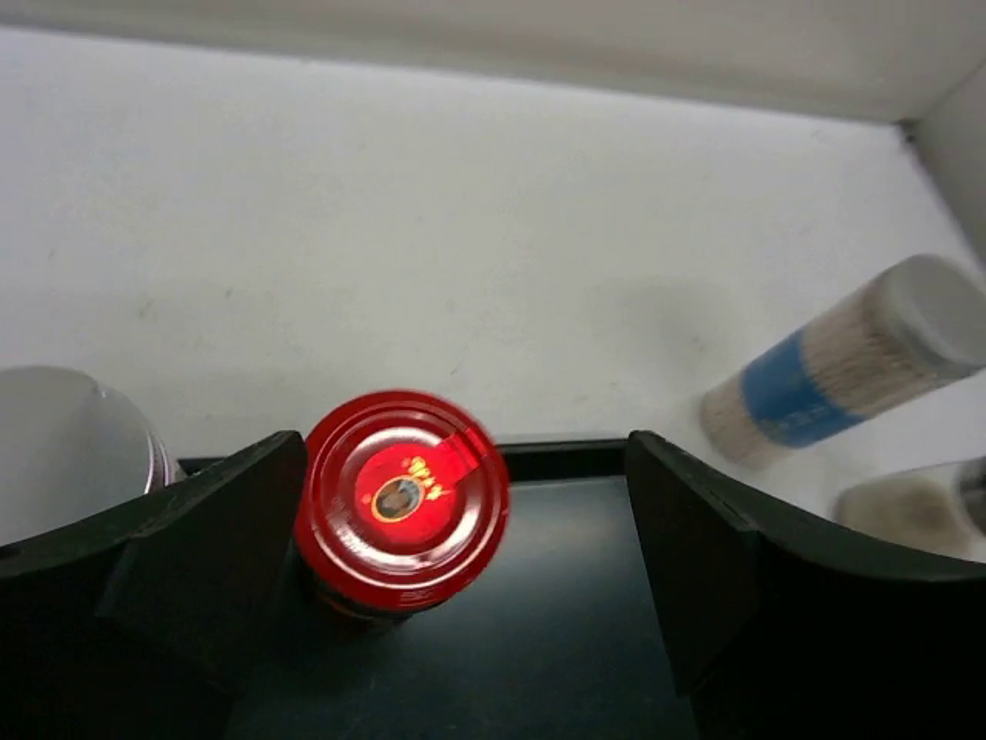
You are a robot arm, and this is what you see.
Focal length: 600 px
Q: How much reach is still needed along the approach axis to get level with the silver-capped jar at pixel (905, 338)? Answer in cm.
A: 9.4 cm
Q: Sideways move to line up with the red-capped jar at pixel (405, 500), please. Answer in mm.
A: Left 17 mm
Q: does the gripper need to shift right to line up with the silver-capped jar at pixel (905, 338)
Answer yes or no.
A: Yes
